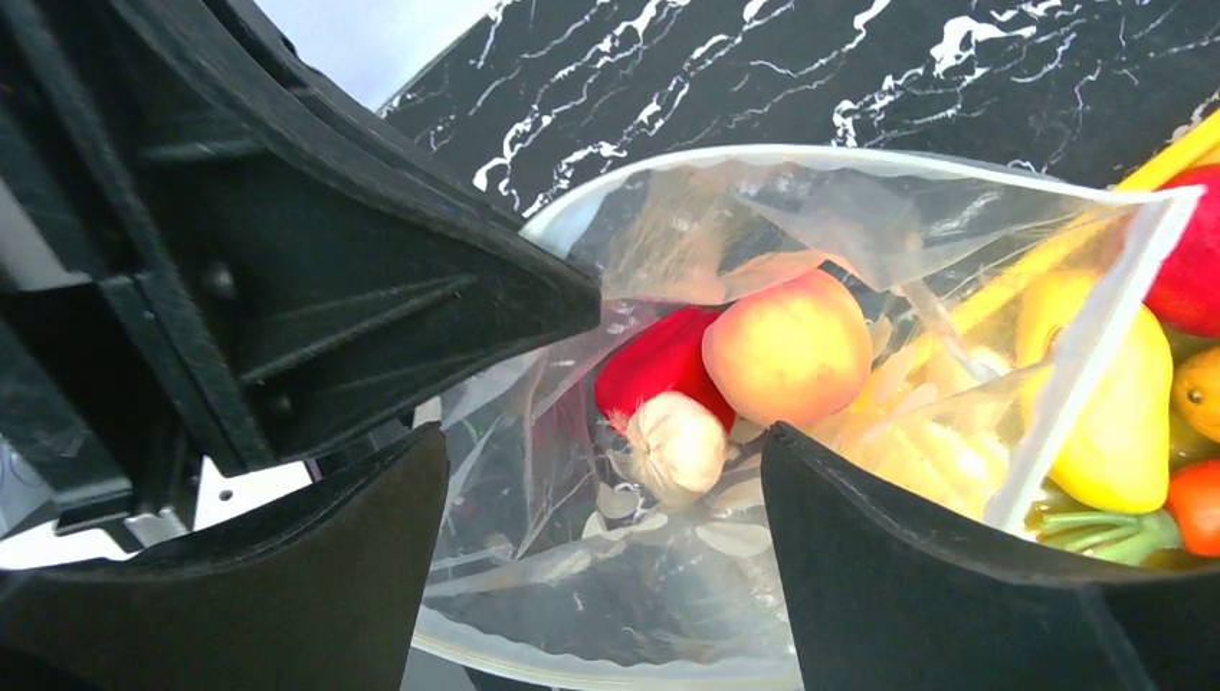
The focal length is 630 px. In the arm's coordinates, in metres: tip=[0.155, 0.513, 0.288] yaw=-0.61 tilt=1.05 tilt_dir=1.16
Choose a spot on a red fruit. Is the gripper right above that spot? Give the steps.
Red fruit: at (1183, 295)
Spot straight below the gripper: (730, 436)
Error right in the picture ≈ 0.219 m
Error up in the picture ≈ 0.062 m
Picture right, in the arm's axes = (cos(yaw), sin(yaw)) = (cos(-0.61), sin(-0.61)) = (0.820, -0.573)
Picture up, in the arm's axes = (-sin(yaw), cos(yaw)) = (0.573, 0.820)
Move = error right * picture right + error up * picture up = 0.219 * (0.820, -0.573) + 0.062 * (0.573, 0.820) = (0.215, -0.075) m
Goal = tip + move = (0.155, 0.513) + (0.215, -0.075) = (0.370, 0.438) m
Distance to move = sqrt(0.215^2 + (-0.075)^2) = 0.228 m
Lined up (within 0.02 m)? 0.228 >= 0.02, so no
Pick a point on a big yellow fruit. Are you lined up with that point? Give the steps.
Big yellow fruit: at (1111, 464)
Spot straight below the gripper: (730, 436)
Error right in the picture ≈ 0.187 m
Error up in the picture ≈ -0.016 m
Picture right, in the arm's axes = (cos(yaw), sin(yaw)) = (cos(-0.61), sin(-0.61)) = (0.820, -0.573)
Picture up, in the arm's axes = (-sin(yaw), cos(yaw)) = (0.573, 0.820)
Move = error right * picture right + error up * picture up = 0.187 * (0.820, -0.573) + (-0.016) * (0.573, 0.820) = (0.144, -0.120) m
Goal = tip + move = (0.155, 0.513) + (0.144, -0.120) = (0.299, 0.393) m
Distance to move = sqrt(0.144^2 + (-0.120)^2) = 0.187 m
Lined up (within 0.02 m)? 0.187 >= 0.02, so no
